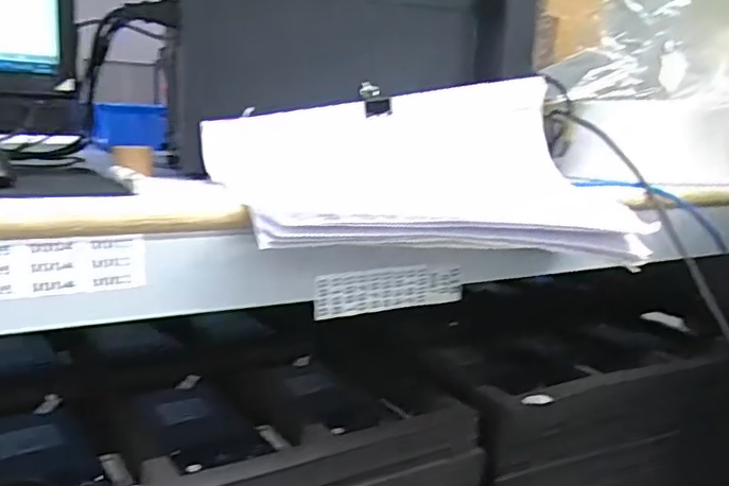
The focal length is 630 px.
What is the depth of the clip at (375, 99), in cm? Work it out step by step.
Edges: (367, 80), (367, 118)
Physical span parallel to the image plane ≈ 3.2 cm
Span in pixels = 118 − 80 = 38 px
Distance = focal length × physical span / span in pixels = 630 × 3.2 / 38 = 53.1 cm
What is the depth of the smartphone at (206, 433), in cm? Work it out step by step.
Edges: (139, 398), (274, 450)
Physical span parallel to the image plane ≈ 11.2 cm
Span in pixels = √((274 − 139)² + (450 − 398)²) = 145 px
Distance = focal length × physical span / span in pixels = 630 × 11.2 / 145 = 48.7 cm
